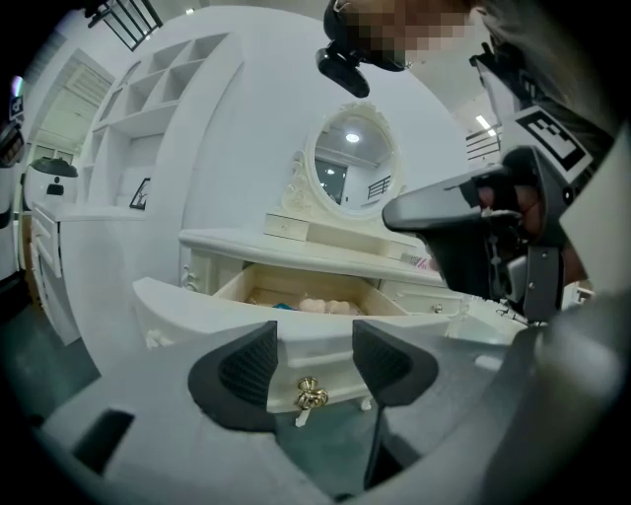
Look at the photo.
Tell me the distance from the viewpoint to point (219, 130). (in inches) About 22.6 in.
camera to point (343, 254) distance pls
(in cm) About 42.1 cm.
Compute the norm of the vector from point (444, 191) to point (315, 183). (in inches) About 25.3 in.
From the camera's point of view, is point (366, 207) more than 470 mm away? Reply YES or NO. YES.
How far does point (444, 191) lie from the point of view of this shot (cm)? About 7.6 cm.
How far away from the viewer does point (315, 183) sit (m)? About 0.654 m.
